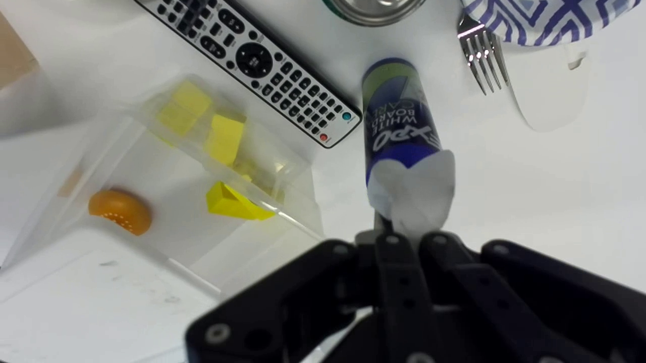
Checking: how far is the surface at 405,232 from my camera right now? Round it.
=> ~14 cm
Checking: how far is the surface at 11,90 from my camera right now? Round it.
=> ~35 cm
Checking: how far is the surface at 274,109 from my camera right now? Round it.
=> ~33 cm
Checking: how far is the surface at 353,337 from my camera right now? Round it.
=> ~9 cm
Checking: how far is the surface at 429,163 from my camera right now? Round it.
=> ~17 cm
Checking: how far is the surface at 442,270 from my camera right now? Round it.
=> ~11 cm
